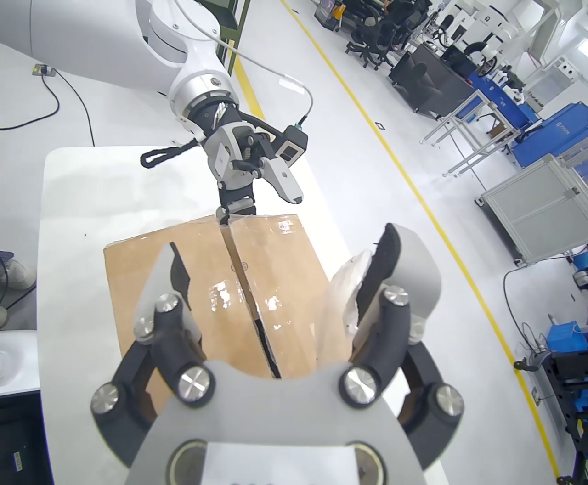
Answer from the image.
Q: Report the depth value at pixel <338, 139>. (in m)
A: 1.99 meters.
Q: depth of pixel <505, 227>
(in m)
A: 2.41 meters.
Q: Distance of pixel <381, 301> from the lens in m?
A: 0.08 meters.
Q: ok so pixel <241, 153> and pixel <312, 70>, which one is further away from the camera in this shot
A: Pixel <312, 70>.
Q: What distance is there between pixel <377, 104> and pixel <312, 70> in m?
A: 0.99 meters.
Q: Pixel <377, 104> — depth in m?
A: 2.81 meters.
